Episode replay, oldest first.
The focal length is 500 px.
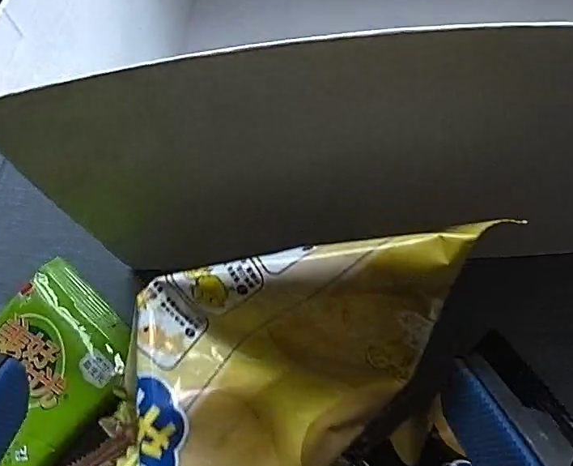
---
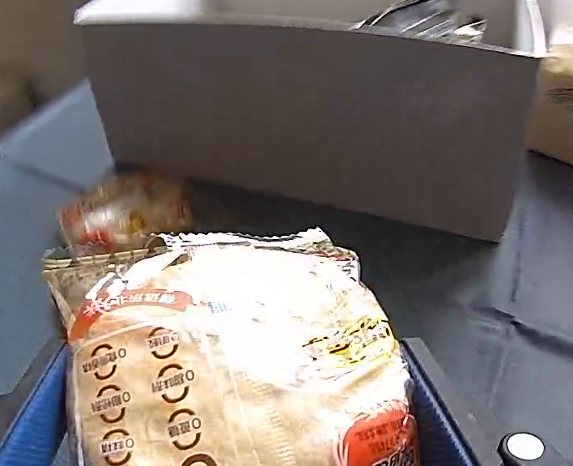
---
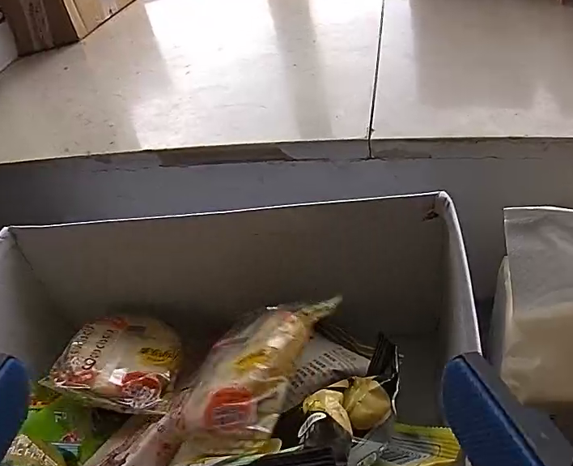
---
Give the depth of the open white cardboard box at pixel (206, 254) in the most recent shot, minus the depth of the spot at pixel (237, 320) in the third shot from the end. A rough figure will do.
18cm
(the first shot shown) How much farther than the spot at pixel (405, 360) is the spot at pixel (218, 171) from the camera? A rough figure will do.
3cm
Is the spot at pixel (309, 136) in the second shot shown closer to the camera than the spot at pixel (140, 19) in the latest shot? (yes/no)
Yes
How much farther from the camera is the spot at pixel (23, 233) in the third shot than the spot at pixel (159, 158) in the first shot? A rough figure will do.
17cm
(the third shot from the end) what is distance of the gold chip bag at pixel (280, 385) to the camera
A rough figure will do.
11cm
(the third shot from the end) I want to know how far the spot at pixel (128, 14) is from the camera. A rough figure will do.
22cm
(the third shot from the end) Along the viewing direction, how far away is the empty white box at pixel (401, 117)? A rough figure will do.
12cm
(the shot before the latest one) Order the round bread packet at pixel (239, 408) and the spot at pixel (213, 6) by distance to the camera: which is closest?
The round bread packet at pixel (239, 408)
